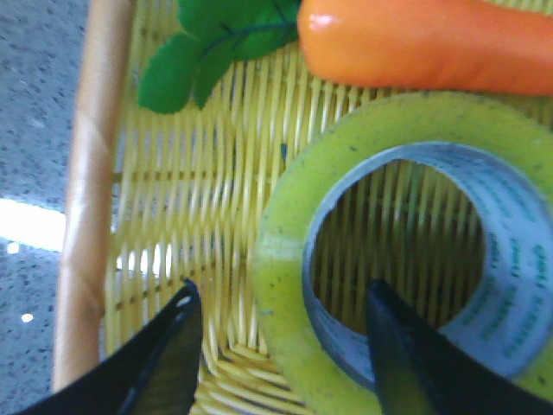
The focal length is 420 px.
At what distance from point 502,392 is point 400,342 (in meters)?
0.021

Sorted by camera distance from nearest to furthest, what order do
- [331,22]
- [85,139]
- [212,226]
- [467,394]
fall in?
[467,394]
[85,139]
[331,22]
[212,226]

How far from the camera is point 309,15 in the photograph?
0.149 metres

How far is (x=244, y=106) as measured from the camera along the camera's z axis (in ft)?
0.586

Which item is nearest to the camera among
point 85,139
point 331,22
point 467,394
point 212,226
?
point 467,394

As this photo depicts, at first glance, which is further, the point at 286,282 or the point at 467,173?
the point at 467,173

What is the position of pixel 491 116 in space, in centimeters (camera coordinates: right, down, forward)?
(6.6, -2.6, 13.3)

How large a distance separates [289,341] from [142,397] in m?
0.070

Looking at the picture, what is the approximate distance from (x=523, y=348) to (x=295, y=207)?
0.087 metres

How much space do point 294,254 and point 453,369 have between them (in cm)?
6.7

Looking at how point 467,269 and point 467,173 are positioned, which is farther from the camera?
point 467,269

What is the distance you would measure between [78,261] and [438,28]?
141mm

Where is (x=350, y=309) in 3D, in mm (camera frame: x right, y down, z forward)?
(30, 48, 183)

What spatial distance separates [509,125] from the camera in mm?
133

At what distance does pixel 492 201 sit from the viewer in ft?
0.518

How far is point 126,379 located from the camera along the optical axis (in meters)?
0.073

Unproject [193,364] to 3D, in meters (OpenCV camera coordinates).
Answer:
(-0.021, 0.040, 0.102)

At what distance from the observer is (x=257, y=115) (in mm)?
180

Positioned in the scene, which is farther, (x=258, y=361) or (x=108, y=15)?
(x=258, y=361)

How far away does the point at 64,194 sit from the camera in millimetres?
192

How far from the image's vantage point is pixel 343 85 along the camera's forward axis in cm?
17.8

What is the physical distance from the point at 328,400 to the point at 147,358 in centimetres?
7.5

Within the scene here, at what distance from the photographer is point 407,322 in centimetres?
8.9
